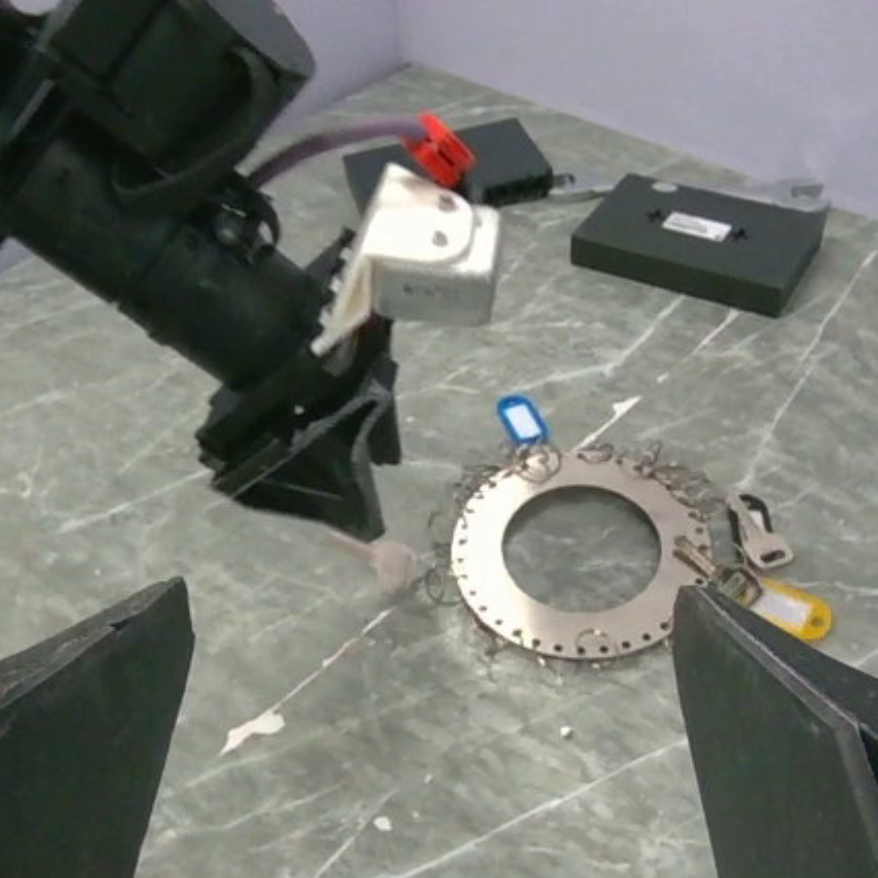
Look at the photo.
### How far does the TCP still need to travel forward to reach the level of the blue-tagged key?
Around 303 millimetres to go.

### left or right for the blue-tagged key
Going by the photo, right.

